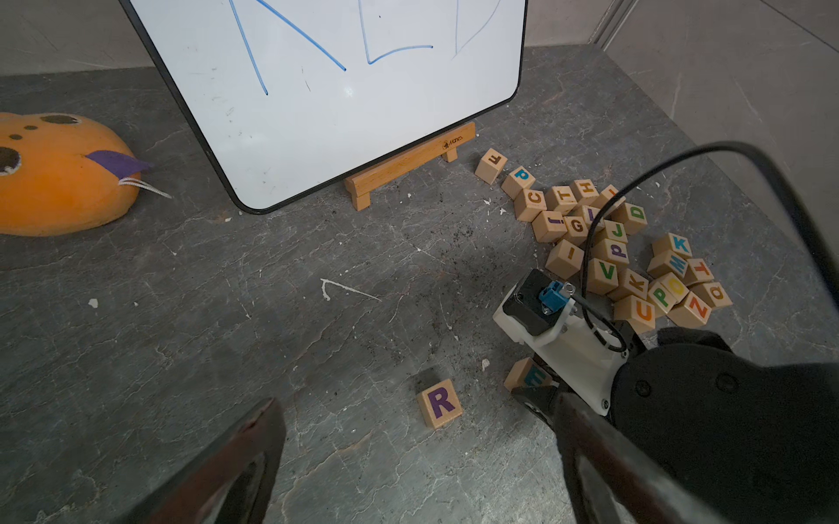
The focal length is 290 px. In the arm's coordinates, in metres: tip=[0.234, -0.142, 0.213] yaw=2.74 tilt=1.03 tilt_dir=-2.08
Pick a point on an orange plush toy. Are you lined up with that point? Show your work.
Orange plush toy: pixel (71, 180)
Where the gripper would land if it went straight down: (379, 433)
Offset right in the picture: about -0.271 m
Offset up in the picture: about 0.166 m
Picture right, in the arm's axes = (cos(yaw), sin(yaw)) = (cos(2.74), sin(2.74)) = (-0.920, 0.391)
Picture up, in the arm's axes = (-sin(yaw), cos(yaw)) = (-0.391, -0.920)
Move = offset right * picture right + offset up * picture up = -0.271 * (-0.920, 0.391) + 0.166 * (-0.391, -0.920) = (0.184, -0.259) m
New position = tip + move = (0.234, -0.142) + (0.184, -0.259) = (0.418, -0.401) m
Distance to move = sqrt(0.184^2 + (-0.259)^2) = 0.318 m
Lined up (within 0.02 m)? 0.318 >= 0.02, so no
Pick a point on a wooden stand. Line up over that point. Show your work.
Wooden stand: pixel (441, 146)
Where the gripper would land if it went straight down: (379, 433)
Offset right in the picture: about 0.054 m
Offset up in the picture: about 0.293 m
Picture right, in the arm's axes = (cos(yaw), sin(yaw)) = (cos(2.74), sin(2.74)) = (-0.920, 0.391)
Picture up, in the arm's axes = (-sin(yaw), cos(yaw)) = (-0.391, -0.920)
Move = offset right * picture right + offset up * picture up = 0.054 * (-0.920, 0.391) + 0.293 * (-0.391, -0.920) = (-0.164, -0.248) m
New position = tip + move = (0.234, -0.142) + (-0.164, -0.248) = (0.070, -0.390) m
Distance to move = sqrt((-0.164)^2 + (-0.248)^2) = 0.297 m
Already lined up (within 0.02 m)? 0.297 >= 0.02, so no
